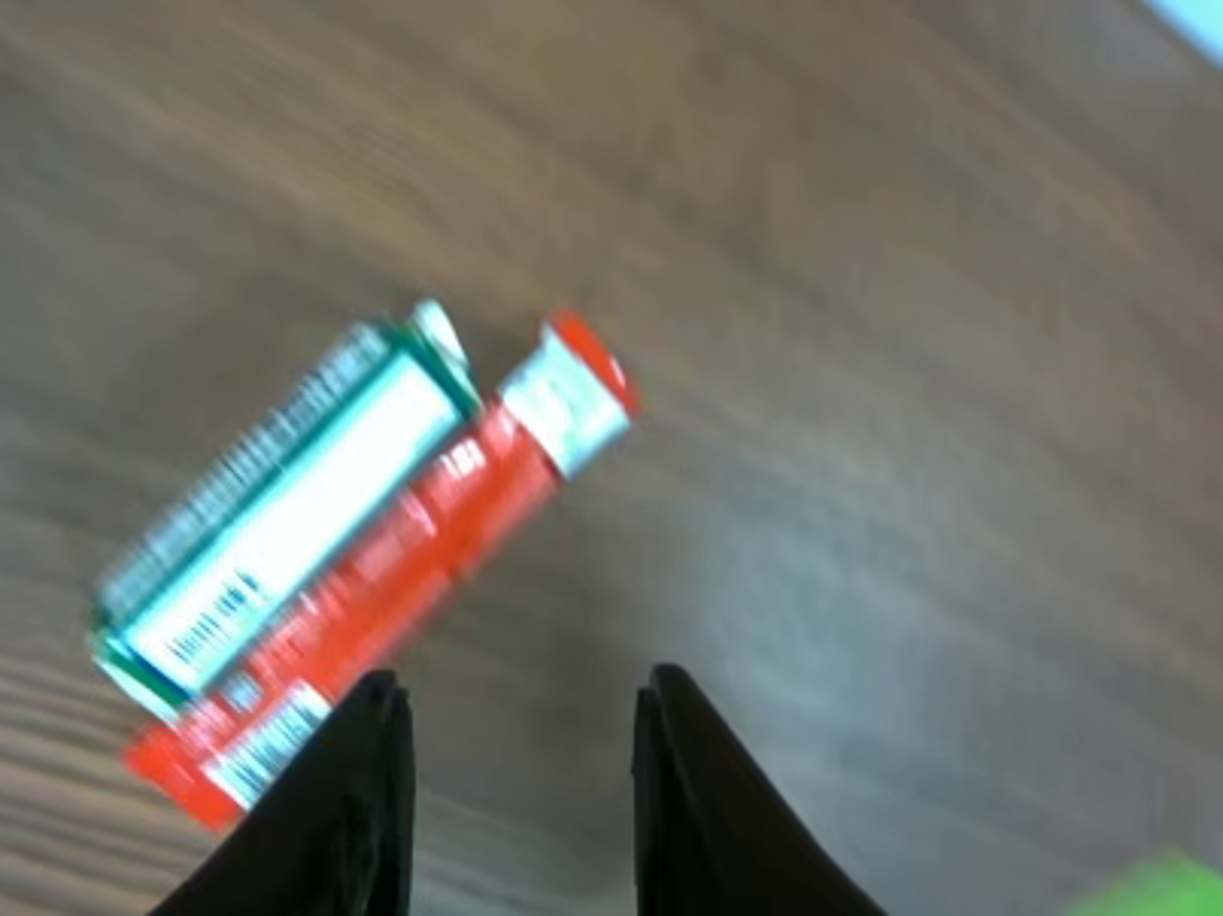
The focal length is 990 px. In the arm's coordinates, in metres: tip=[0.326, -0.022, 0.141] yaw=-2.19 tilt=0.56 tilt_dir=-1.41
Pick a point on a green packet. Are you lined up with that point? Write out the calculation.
Green packet: pixel (235, 550)
Spot straight below the gripper: (289, 489)
Error right in the picture ~ -0.011 m
Error up in the picture ~ -0.012 m
Picture right, in the arm's axes = (cos(yaw), sin(yaw)) = (cos(-2.19), sin(-2.19)) = (-0.580, -0.814)
Picture up, in the arm's axes = (-sin(yaw), cos(yaw)) = (0.814, -0.580)
Move = error right * picture right + error up * picture up = -0.011 * (-0.580, -0.814) + (-0.012) * (0.814, -0.580) = (-0.003, 0.016) m
Target = tip + move = (0.326, -0.022) + (-0.003, 0.016) = (0.323, -0.006) m
Distance to move = sqrt((-0.003)**2 + 0.016**2) = 0.016 m
Lined up (within 0.02 m)? 0.016 < 0.02, so yes
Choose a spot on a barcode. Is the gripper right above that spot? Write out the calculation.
Barcode: pixel (235, 765)
Spot straight below the gripper: (289, 489)
Error right in the picture ~ -0.009 m
Error up in the picture ~ -0.072 m
Picture right, in the arm's axes = (cos(yaw), sin(yaw)) = (cos(-2.19), sin(-2.19)) = (-0.580, -0.814)
Picture up, in the arm's axes = (-sin(yaw), cos(yaw)) = (0.814, -0.580)
Move = error right * picture right + error up * picture up = -0.009 * (-0.580, -0.814) + (-0.072) * (0.814, -0.580) = (-0.053, 0.049) m
Target = tip + move = (0.326, -0.022) + (-0.053, 0.049) = (0.273, 0.027) m
Distance to move = sqrt((-0.053)**2 + 0.049**2) = 0.072 m
Lined up (within 0.02 m)? 0.072 >= 0.02, so no
